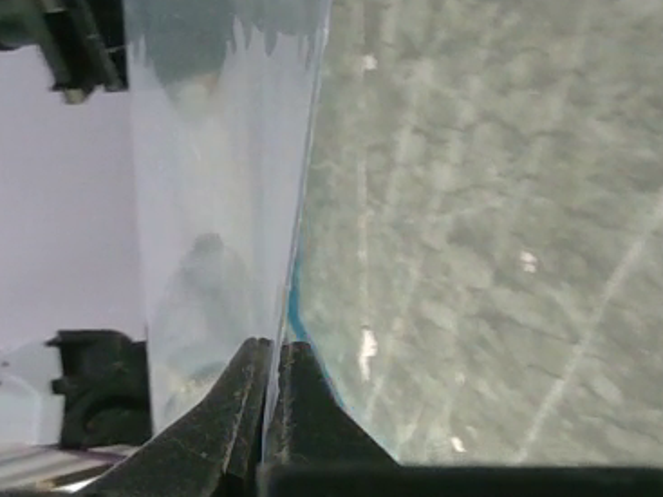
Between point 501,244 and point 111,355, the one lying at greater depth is point 111,355.
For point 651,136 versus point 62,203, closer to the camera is point 651,136.
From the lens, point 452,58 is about 23.3 cm away.
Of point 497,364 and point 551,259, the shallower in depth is point 551,259.
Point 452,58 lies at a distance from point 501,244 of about 5.7 cm.
